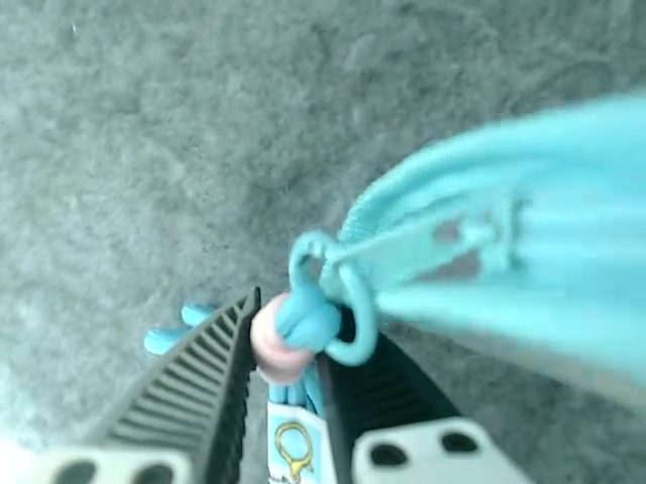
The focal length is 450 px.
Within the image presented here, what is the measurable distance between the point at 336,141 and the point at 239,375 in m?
0.08

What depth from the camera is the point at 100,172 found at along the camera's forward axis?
0.14m

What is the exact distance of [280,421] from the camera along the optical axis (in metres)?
0.13

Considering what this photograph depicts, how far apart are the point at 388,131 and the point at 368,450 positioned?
0.09 meters

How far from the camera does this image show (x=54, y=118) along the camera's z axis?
142mm

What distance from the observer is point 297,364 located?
4.15 inches

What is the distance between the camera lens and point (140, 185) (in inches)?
5.63

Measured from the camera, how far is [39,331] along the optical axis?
0.15 metres

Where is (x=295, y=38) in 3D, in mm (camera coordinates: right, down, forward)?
(-8, -61, 136)

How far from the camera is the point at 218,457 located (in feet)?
0.26

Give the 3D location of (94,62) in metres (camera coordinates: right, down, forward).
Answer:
(-0.069, -0.056, 0.140)

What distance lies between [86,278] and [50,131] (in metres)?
0.05

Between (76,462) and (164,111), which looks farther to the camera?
(164,111)

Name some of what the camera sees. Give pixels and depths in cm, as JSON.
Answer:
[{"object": "yellow-marked tag", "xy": [294, 444], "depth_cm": 12.6}]

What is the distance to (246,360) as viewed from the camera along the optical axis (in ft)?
0.34

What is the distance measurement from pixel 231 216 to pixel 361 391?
74 mm

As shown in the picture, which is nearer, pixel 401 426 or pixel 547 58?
pixel 401 426

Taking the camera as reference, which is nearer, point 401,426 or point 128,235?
point 401,426
